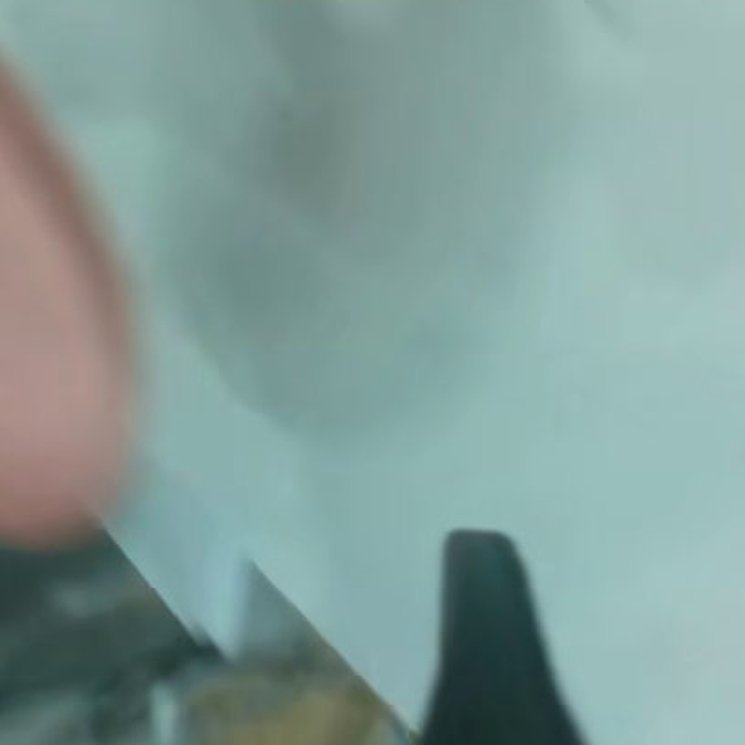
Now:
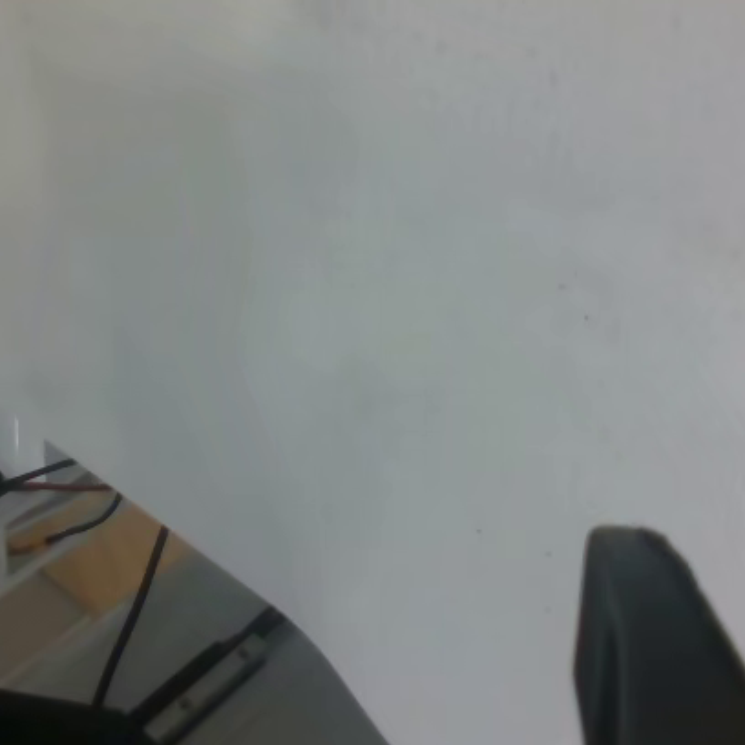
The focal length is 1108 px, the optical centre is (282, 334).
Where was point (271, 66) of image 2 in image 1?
[633, 347]
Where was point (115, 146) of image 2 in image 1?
[457, 387]
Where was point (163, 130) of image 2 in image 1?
[509, 382]
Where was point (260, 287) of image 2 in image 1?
[581, 542]
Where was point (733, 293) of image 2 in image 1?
out of view
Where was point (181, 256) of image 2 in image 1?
[503, 497]
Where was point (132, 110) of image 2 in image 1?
[482, 359]
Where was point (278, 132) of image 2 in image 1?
[629, 406]
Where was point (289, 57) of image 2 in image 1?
[654, 343]
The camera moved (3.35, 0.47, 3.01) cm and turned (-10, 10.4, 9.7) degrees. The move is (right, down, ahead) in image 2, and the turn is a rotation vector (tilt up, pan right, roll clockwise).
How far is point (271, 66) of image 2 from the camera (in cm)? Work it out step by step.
In image 1: (633, 347)
Lens distortion: small
Corrected for the turn = (633, 347) rotated by (10, -10.4, -9.7) degrees = (407, 114)
Shift in x = 407 - 271 = 136 px
Pixels from centre = 407 - 282 = 125 px
Depth = (focal length × move right - pixels from centre × move ahead) / shift = (1108 × 3.35 - 125 × 3.01) / 136 = (3711.8 - 376.25) / 136 = 3335.55 / 136 = 24.5 cm
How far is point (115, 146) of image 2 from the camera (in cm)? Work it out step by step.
In image 1: (457, 387)
Lens distortion: small
Corrected for the turn = (457, 387) rotated by (10, -10.4, -9.7) degrees = (245, 181)
Shift in x = 245 - 115 = 130 px
Pixels from centre = 245 - 282 = -37 px
Depth = (focal length × move right - pixels from centre × move ahead) / shift = (1108 × 3.35 - (-37) × 3.01) / 130 = (3711.8 - (-111.37)) / 130 = 3823.17 / 130 = 29.4 cm
